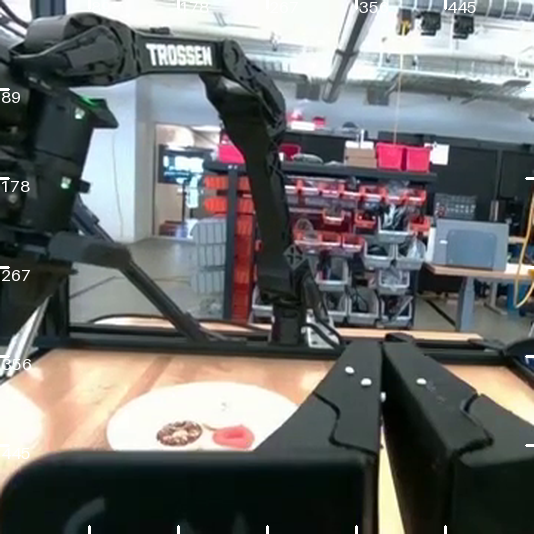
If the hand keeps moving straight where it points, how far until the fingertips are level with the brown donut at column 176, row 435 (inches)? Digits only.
11.9

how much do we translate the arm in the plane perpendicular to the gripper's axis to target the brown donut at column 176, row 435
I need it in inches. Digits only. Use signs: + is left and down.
[6.7, 10.8]

